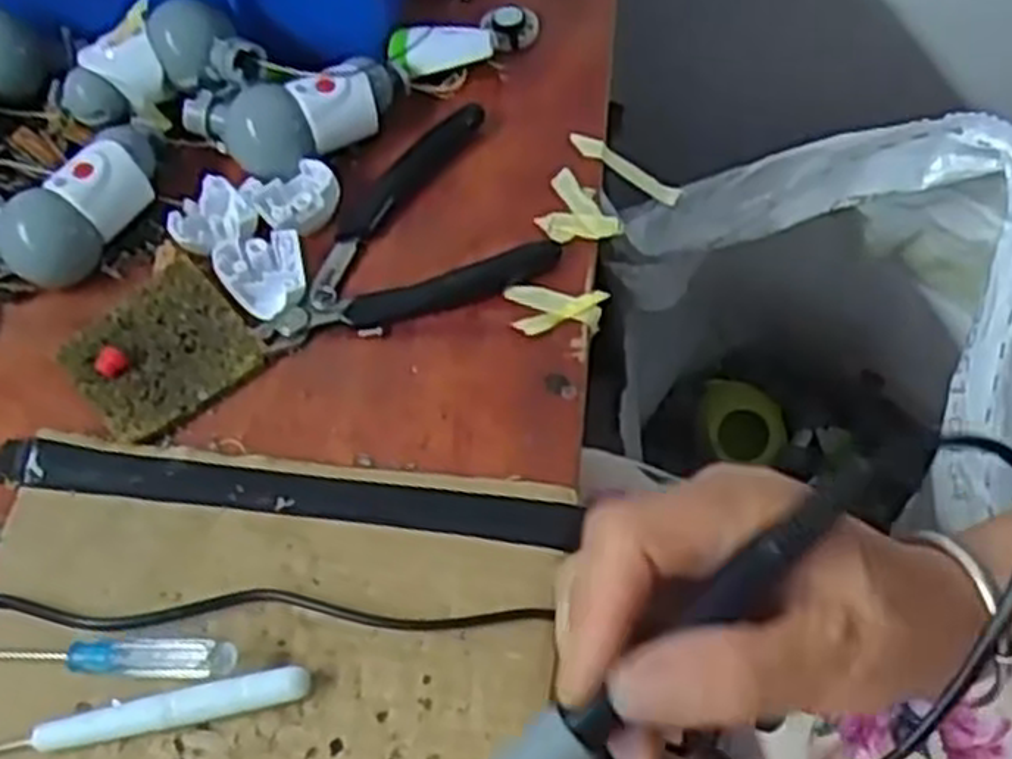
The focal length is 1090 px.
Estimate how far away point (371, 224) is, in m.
0.41
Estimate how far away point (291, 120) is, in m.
0.42
